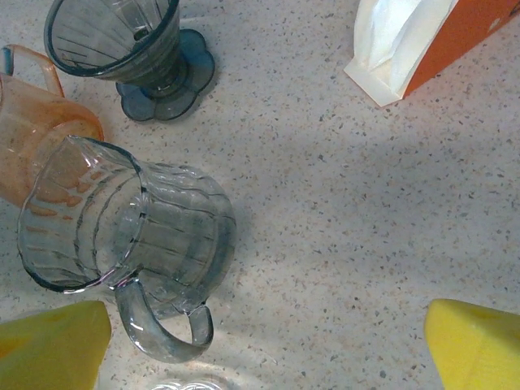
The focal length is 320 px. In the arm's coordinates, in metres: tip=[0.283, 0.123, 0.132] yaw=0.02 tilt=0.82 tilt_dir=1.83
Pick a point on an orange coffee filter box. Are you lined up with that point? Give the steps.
Orange coffee filter box: pixel (407, 40)
Going straight down, the gripper lands at: (311, 310)
Offset right in the picture: about 0.072 m
Offset up in the picture: about 0.156 m
Picture right, in the arm's axes = (cos(yaw), sin(yaw)) = (cos(0.02), sin(0.02)) = (1.000, 0.020)
Picture up, in the arm's axes = (-sin(yaw), cos(yaw)) = (-0.020, 1.000)
Move = offset right * picture right + offset up * picture up = 0.072 * (1.000, 0.020) + 0.156 * (-0.020, 1.000) = (0.069, 0.157) m
New position = tip + move = (0.283, 0.123) + (0.069, 0.157) = (0.352, 0.280) m
Length of the move = sqrt(0.069^2 + 0.157^2) = 0.171 m
Lined up (within 0.02 m)? 0.171 >= 0.02, so no
